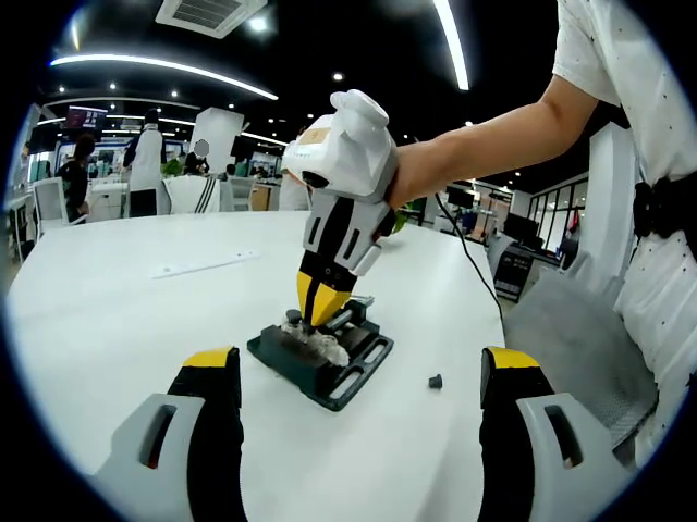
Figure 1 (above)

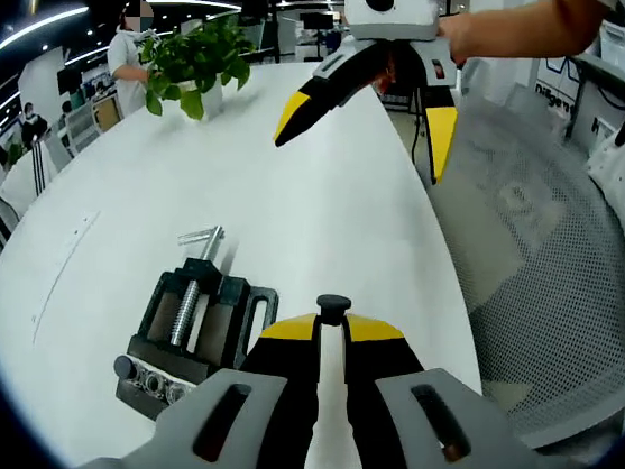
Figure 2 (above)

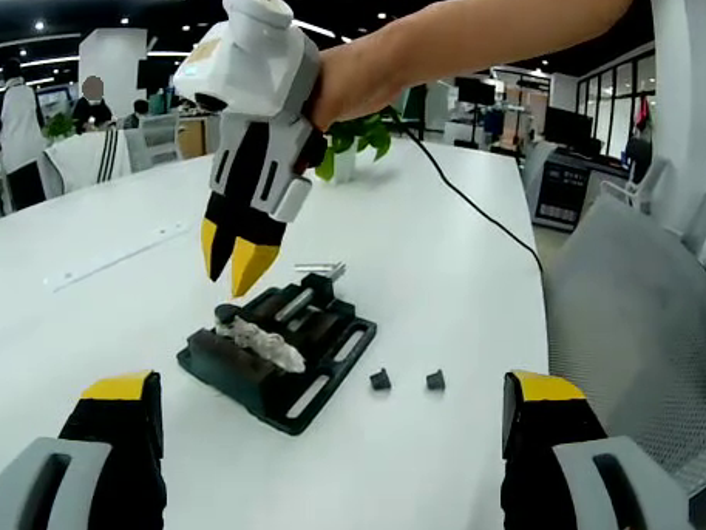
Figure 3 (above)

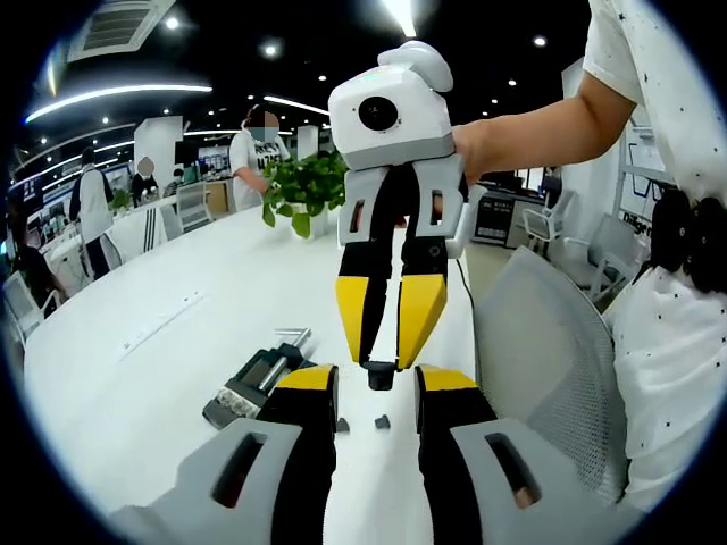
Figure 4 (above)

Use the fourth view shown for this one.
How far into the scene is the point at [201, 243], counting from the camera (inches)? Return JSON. {"result_in": 30.9}
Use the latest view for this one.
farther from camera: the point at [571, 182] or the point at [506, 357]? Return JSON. {"result": "point at [571, 182]"}
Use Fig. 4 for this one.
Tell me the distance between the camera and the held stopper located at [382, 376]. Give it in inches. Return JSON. {"result_in": 4.4}
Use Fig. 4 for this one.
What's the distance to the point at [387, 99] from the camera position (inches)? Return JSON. {"result_in": 4.4}
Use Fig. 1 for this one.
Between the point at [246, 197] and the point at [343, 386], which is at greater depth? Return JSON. {"result": "point at [246, 197]"}
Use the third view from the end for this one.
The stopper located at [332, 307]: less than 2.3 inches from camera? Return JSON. {"result": false}
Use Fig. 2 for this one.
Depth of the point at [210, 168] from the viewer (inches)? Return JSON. {"result_in": 15.2}
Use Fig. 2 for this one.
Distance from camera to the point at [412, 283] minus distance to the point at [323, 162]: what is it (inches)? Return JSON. {"result_in": -6.3}
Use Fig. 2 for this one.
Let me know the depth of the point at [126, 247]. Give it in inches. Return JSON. {"result_in": 10.4}
